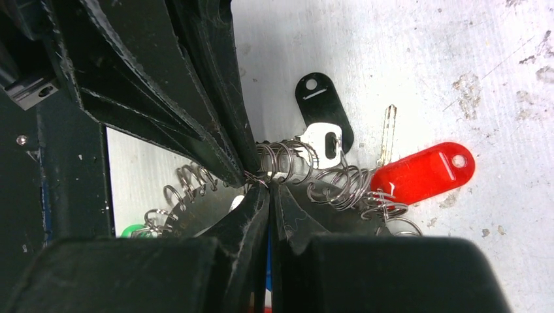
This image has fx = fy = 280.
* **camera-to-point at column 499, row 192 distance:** 13.0 cm
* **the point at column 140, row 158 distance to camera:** 19.5 cm
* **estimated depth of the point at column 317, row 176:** 15.2 cm
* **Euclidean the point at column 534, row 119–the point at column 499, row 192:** 3.7 cm
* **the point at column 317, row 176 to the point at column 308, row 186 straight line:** 0.7 cm
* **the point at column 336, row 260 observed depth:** 3.3 cm
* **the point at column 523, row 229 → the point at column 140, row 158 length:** 21.8 cm
